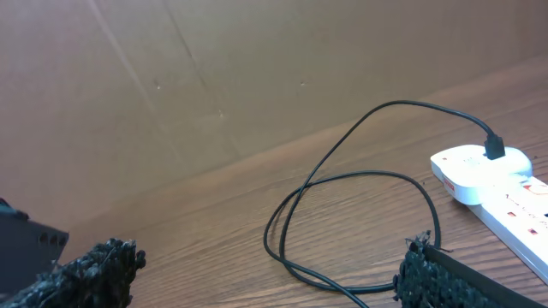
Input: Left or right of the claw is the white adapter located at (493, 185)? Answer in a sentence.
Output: The white adapter located at (493, 185) lies to the gripper's right.
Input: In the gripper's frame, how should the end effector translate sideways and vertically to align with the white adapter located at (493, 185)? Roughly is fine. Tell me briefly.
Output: You'd move 21 cm to the right and 6 cm down.
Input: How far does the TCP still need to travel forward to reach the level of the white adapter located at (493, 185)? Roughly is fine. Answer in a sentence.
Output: Only counting the approach direction, the white adapter located at (493, 185) is forward of the fingertip plane by 15 cm.
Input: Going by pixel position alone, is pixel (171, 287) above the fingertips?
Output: No.
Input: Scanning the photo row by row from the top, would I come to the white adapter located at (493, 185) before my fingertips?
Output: Yes.
